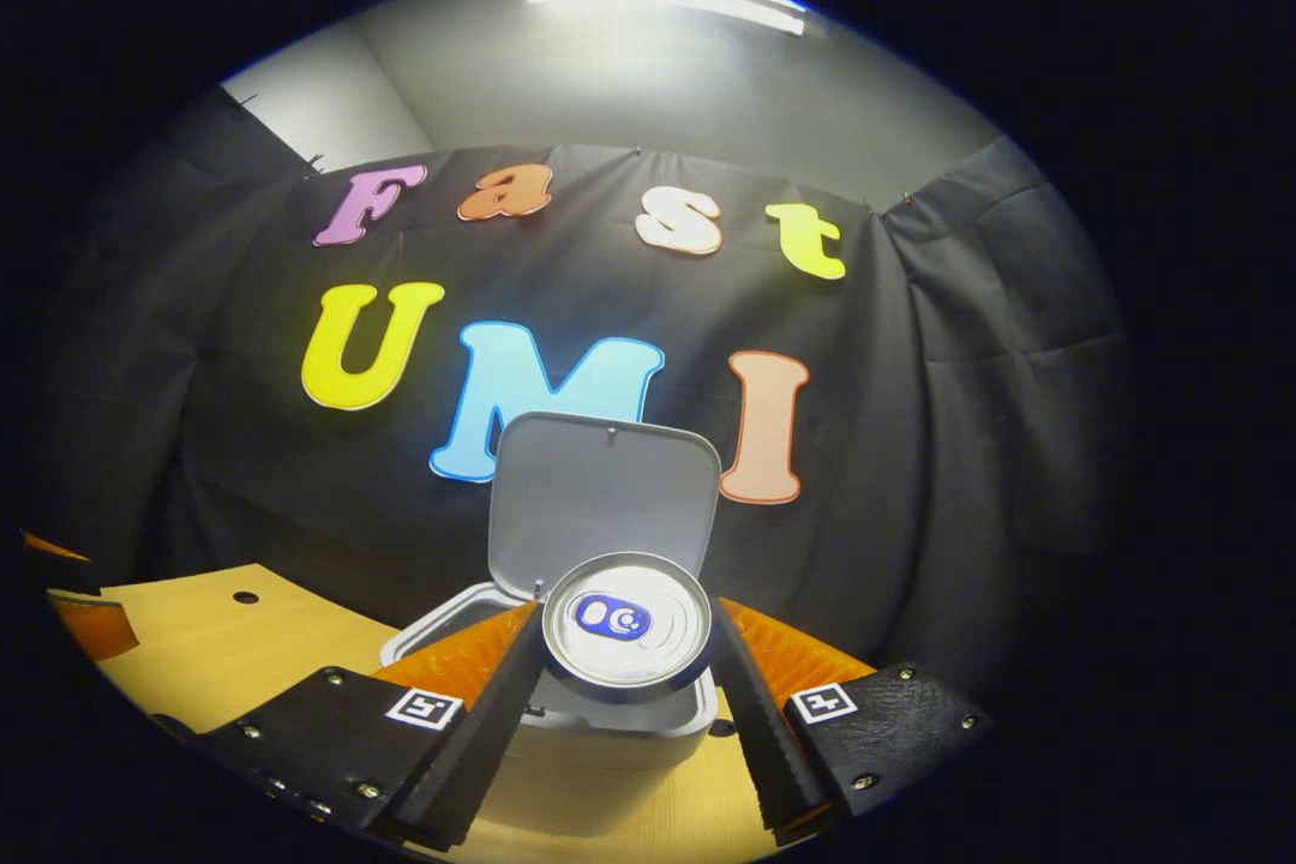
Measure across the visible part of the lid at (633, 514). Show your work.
Physical span ≈ 18.9 cm
Edge pixels: (491, 500), (711, 523)
Apparent span = sqrt((711 - 491)^2 + (523 - 500)^2) = 221 px
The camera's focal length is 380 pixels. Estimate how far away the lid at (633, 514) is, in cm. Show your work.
Distance = focal length * physical span / apparent span = 380 * 18.9 / 221 = 32.5 cm
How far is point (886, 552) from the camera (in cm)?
57.4
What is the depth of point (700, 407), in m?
0.603
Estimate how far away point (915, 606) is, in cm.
51.7
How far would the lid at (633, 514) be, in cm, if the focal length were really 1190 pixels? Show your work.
Distance = focal length * physical span / apparent span = 1190 * 18.9 / 221 = 101.8 cm
